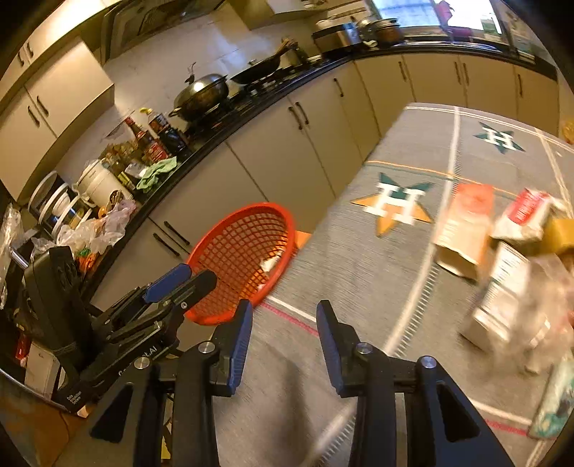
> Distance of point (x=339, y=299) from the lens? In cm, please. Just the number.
19.6
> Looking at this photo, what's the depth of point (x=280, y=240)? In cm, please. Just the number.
38.4
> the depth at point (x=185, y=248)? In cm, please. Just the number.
75.4
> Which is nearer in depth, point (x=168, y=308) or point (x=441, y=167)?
point (x=168, y=308)
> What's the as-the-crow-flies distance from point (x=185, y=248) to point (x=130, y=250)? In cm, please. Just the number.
21.0
